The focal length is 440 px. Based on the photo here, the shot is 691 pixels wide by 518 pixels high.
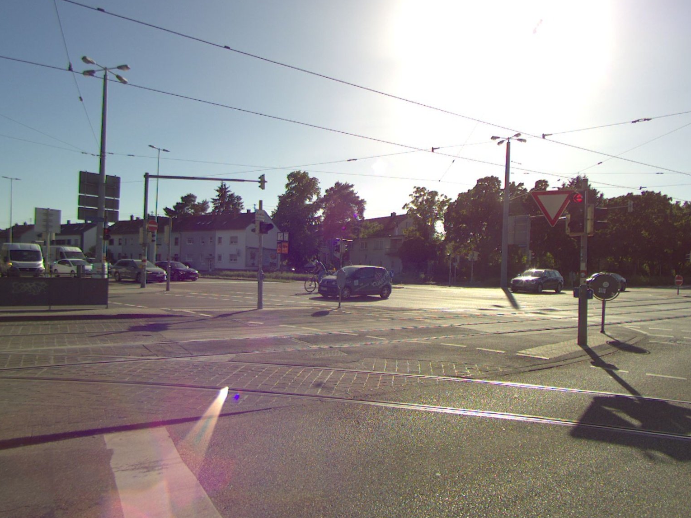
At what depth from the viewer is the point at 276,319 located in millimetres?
11555

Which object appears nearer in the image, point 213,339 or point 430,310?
point 213,339

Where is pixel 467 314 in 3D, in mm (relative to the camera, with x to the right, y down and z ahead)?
(3910, 1729, 14670)

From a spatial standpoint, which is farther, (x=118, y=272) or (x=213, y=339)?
(x=118, y=272)

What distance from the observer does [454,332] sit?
1051 centimetres

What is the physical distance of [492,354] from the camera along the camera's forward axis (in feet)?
26.0

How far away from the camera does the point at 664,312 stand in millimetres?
16914

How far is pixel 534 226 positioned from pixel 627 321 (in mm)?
42293

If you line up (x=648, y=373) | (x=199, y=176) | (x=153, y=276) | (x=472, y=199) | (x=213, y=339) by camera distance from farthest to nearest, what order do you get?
1. (x=472, y=199)
2. (x=153, y=276)
3. (x=199, y=176)
4. (x=213, y=339)
5. (x=648, y=373)

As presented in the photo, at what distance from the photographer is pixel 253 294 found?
1925 cm

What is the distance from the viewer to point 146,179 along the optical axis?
77.8 feet

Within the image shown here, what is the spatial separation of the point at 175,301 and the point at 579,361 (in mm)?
12689

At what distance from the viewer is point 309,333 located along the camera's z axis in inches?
380

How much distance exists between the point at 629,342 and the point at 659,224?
220 ft

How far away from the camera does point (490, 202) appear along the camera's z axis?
190 feet

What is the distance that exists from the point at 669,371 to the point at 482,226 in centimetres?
5615

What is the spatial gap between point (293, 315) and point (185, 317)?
9.88 feet

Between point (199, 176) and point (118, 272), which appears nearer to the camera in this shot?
point (199, 176)

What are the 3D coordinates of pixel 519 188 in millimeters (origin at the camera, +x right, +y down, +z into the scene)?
(25944, -10171, 68606)

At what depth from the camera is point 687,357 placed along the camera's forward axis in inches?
335

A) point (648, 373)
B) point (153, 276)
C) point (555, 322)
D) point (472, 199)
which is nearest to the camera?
point (648, 373)

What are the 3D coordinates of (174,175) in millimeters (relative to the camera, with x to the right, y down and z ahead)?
(-9633, -4504, 24590)

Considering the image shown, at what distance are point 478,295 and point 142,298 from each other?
16.4m
